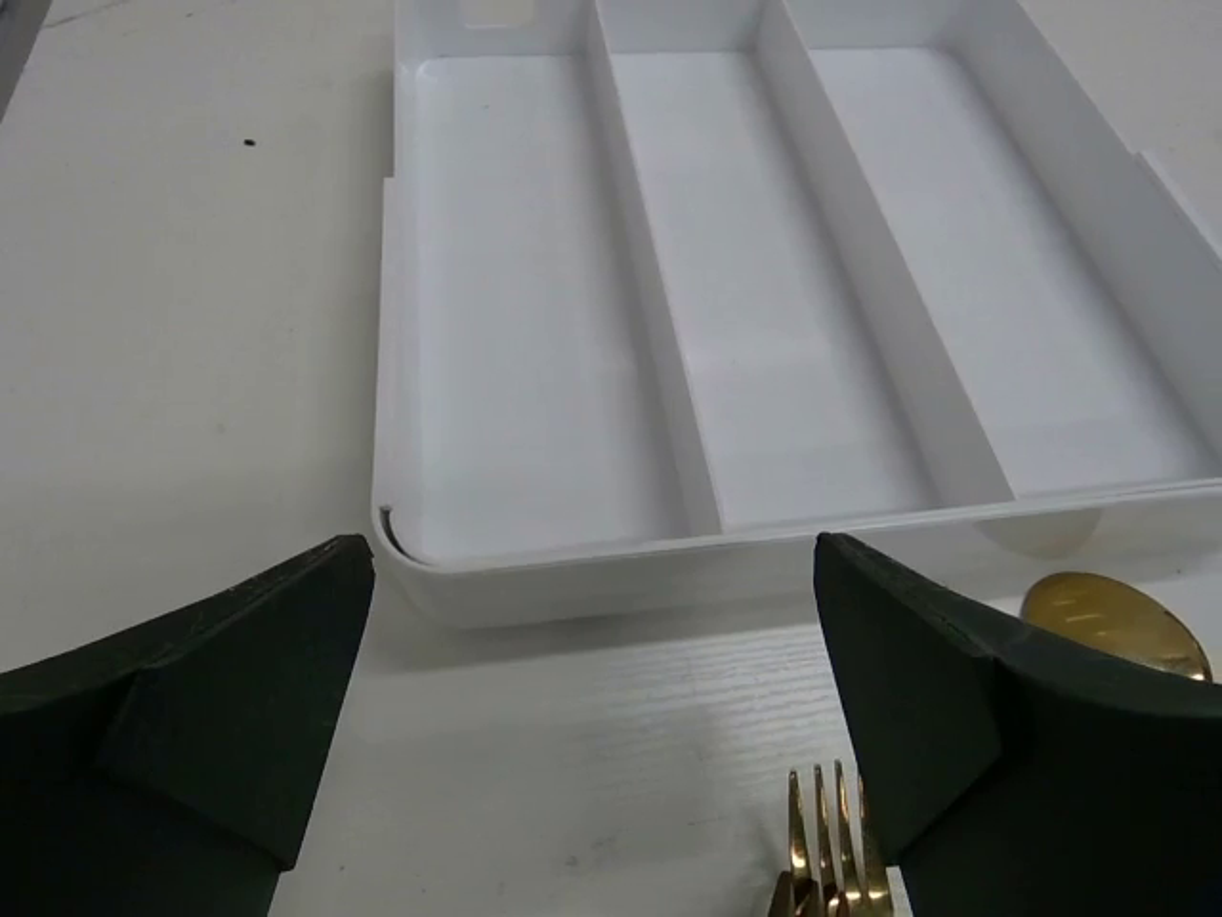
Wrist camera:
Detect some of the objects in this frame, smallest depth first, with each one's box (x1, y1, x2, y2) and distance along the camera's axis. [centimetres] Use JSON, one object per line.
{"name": "gold spoon", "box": [1022, 571, 1212, 682], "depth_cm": 20.9}
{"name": "white plastic tray", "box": [374, 0, 1222, 627], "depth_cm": 26.0}

